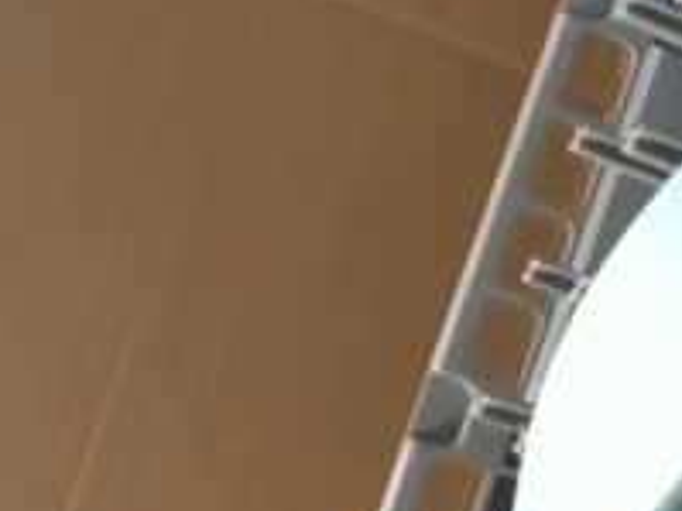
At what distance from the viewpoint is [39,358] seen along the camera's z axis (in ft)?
2.066

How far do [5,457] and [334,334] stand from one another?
188 mm

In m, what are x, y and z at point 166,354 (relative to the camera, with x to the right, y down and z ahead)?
(-0.094, 0.055, 0.638)

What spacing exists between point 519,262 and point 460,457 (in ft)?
0.282

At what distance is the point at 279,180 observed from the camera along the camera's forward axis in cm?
63.5

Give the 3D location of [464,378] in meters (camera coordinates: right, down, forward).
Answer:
(0.053, 0.052, 0.466)

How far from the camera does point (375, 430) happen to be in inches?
25.85

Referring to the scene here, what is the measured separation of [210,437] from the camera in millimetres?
646

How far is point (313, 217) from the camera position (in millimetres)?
640

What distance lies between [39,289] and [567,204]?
0.998ft

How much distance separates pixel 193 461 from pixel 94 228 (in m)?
0.141

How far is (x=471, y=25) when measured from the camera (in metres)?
0.638

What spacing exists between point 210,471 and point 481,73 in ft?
0.901

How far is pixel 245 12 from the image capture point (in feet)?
2.045

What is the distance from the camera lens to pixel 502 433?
1.533 feet

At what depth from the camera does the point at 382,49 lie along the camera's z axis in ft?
2.079

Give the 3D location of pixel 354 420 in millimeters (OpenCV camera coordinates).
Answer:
(10, 96, 655)
